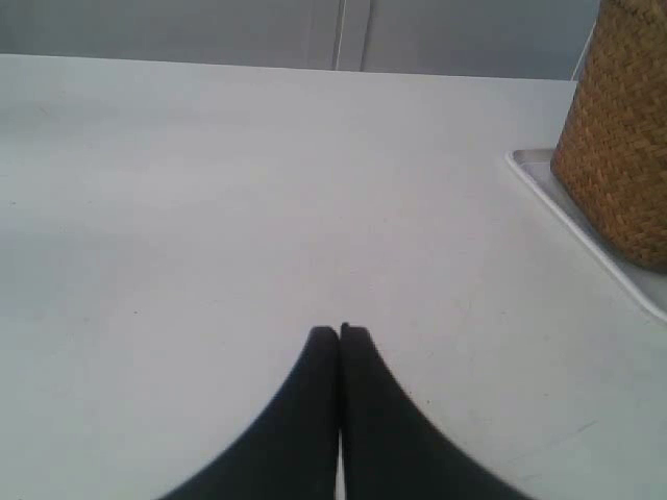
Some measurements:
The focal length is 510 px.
**Question:** Tell which is farther away: the tray located at (591, 242) or the point at (256, 369).
**Answer:** the tray located at (591, 242)

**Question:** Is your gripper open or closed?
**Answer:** Closed

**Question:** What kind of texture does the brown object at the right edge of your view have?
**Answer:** A woven texture

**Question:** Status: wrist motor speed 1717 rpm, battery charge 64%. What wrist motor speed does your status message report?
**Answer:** The wrist motor speed is 1717 rpm.

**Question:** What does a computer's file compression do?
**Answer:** It encodes a file's data so that it takes up less storage space.

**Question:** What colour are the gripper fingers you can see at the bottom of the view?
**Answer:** Black

